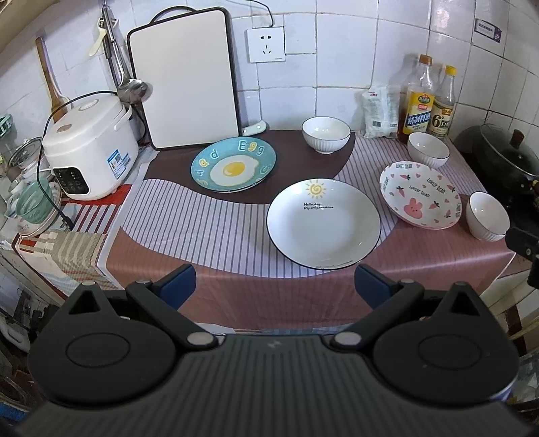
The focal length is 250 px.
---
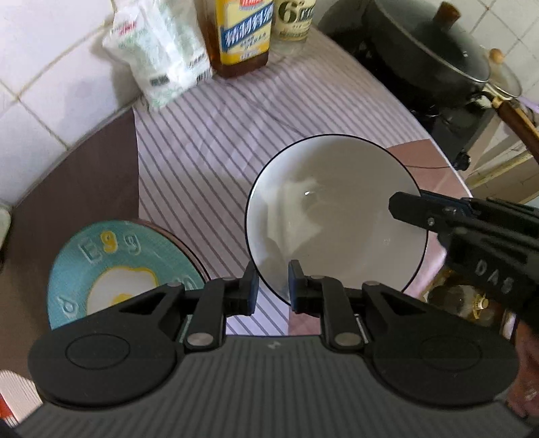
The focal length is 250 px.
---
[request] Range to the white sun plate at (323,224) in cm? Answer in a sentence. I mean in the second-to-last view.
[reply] The white sun plate at (323,224) lies at roughly 45.1 centimeters from the camera.
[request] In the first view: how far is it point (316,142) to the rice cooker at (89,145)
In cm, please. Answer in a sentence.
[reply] As the crow flies, point (316,142) to the rice cooker at (89,145) is 51.0 centimeters.
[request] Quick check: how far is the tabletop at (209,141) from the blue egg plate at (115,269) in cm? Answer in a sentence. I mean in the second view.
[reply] Between the tabletop at (209,141) and the blue egg plate at (115,269), the distance is 17.8 centimeters.
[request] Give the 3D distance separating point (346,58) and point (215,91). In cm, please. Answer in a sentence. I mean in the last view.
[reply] The straight-line distance between point (346,58) and point (215,91) is 21.5 centimeters.
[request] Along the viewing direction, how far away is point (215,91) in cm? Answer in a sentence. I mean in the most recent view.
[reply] Point (215,91) has a depth from the camera of 29.8 centimeters.
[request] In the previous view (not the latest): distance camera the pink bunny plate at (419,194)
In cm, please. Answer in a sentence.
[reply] The estimated depth of the pink bunny plate at (419,194) from the camera is 48.1 centimeters.
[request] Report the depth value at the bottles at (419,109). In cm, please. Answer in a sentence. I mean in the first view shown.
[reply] The distance between the lens and the bottles at (419,109) is 53.0 centimeters.
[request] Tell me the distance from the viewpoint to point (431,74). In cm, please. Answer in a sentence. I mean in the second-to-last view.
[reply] The camera sees point (431,74) at a depth of 49.9 centimeters.
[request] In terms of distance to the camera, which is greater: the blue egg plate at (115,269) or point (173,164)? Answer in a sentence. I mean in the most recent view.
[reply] As for the blue egg plate at (115,269) and point (173,164), the farther away is point (173,164).
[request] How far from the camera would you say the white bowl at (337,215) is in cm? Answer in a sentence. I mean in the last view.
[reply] The white bowl at (337,215) is at a depth of 19.1 centimeters.
